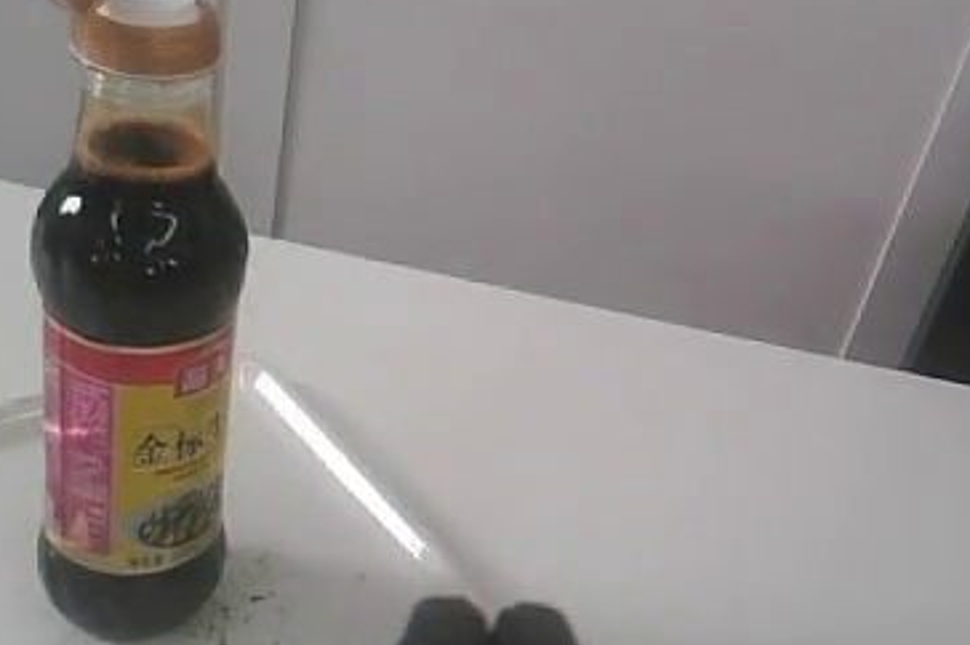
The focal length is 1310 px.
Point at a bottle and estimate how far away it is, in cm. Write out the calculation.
Location: (139, 238)
Edges: (33, 267), (245, 243)
Size in pixels = √((245 − 33)² + (267 − 243)²) = 213 px
Physical size ≈ 6.3 cm
Distance = focal length × physical size ÷ size in pixels = 1310 × 6.3 ÷ 213 = 38.7 cm
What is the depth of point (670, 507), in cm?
59.8
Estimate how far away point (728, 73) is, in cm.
104.6
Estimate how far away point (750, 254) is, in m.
1.131
